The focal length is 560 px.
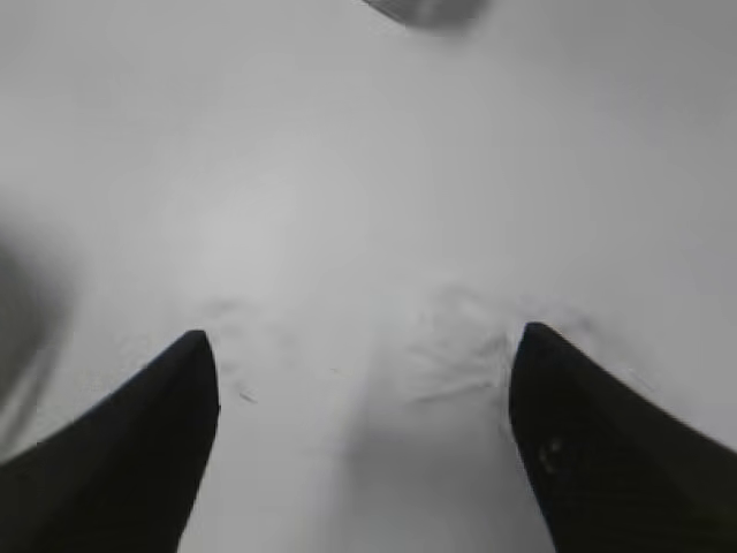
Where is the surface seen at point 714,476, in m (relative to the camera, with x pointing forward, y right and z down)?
(0.068, 0.041, 0.026)

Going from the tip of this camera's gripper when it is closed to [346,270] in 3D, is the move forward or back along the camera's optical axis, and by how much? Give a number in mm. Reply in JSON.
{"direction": "forward", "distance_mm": 152}

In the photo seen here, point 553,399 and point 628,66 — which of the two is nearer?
point 553,399

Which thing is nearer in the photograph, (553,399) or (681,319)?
(553,399)

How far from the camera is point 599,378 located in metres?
0.10

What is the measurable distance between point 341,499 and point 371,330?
7.7cm

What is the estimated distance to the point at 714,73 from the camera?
11.49 inches

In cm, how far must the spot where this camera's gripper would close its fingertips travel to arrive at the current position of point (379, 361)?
14.7

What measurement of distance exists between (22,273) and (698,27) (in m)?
0.36

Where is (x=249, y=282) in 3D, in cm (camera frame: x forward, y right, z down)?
(27.2, -5.9, 1.3)

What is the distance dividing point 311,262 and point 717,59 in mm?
233

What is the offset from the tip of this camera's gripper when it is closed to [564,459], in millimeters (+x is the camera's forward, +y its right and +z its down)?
(-26, 34, 9)

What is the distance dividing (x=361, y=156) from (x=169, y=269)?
0.353 feet

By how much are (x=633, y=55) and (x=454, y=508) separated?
241 millimetres

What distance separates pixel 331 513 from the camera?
25.5cm

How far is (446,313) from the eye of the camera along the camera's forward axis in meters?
0.27

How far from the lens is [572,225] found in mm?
278

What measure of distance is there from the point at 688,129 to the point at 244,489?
10.87 inches

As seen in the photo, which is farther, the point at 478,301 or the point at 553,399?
the point at 478,301

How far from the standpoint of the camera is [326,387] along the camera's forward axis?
0.26 metres

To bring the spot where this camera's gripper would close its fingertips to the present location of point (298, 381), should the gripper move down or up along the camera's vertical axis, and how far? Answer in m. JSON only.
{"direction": "down", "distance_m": 0.034}

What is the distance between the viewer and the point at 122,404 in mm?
88

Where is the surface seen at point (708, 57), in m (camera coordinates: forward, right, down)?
(0.293, 0.174, -0.102)

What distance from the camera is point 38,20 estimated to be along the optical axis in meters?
0.29

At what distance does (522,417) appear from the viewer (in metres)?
0.11
